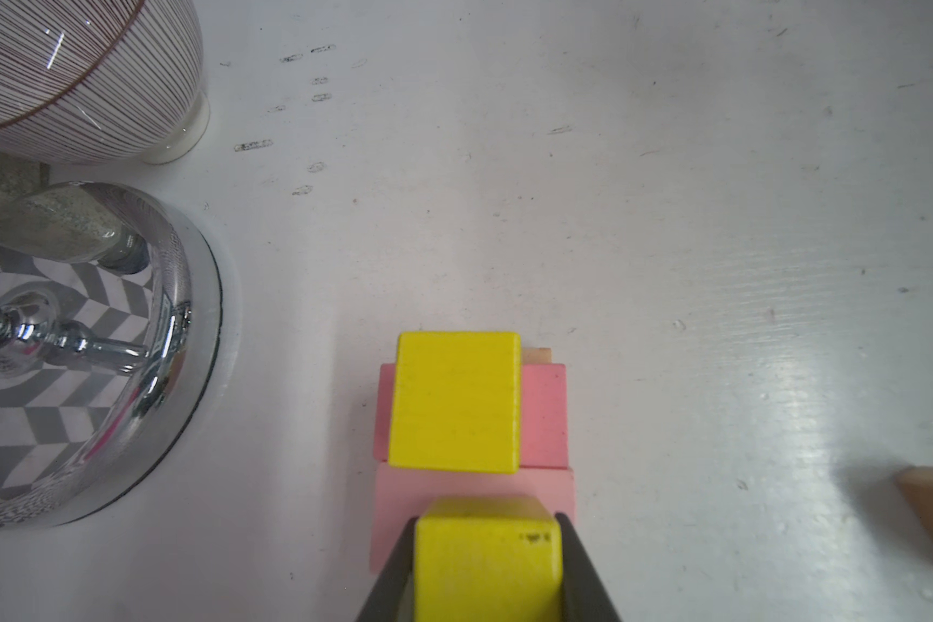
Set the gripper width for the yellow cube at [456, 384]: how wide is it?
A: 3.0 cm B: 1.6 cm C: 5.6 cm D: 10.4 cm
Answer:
A: 3.0 cm
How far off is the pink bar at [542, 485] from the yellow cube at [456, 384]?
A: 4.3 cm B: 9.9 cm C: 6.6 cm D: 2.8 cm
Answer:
A: 4.3 cm
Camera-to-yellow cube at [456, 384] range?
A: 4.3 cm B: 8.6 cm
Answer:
B: 8.6 cm
